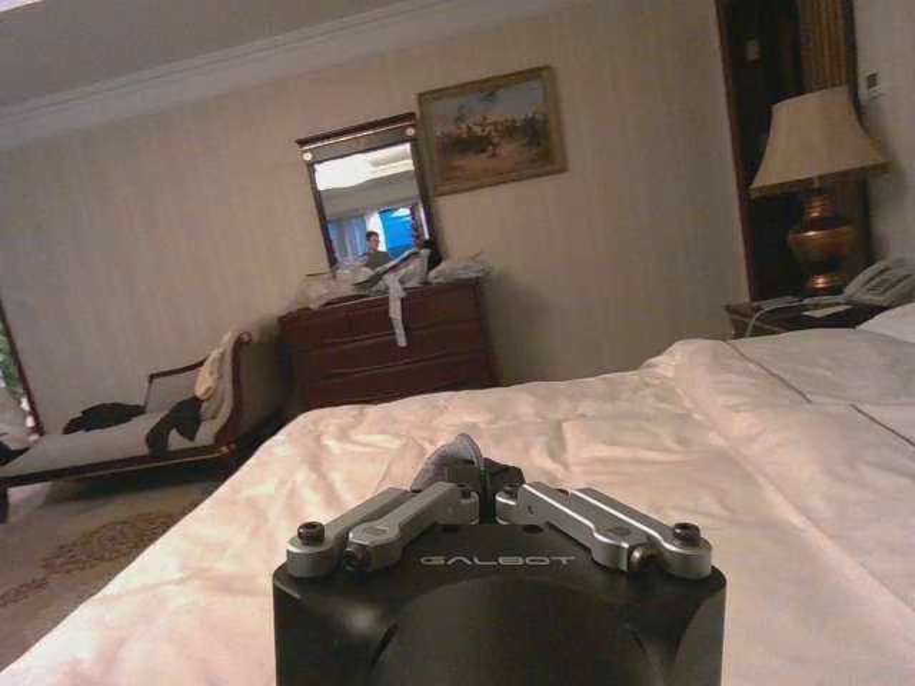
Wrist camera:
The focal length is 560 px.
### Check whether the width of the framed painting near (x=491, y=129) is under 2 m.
Yes

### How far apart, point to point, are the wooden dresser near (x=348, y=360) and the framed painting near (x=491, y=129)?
1.6 m

